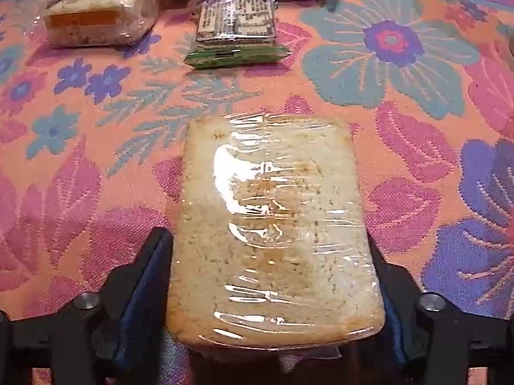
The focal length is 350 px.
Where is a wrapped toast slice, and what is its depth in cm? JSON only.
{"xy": [276, 230], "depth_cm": 9.0}
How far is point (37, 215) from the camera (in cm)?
13.2
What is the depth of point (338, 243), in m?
0.09
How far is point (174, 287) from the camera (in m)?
0.08
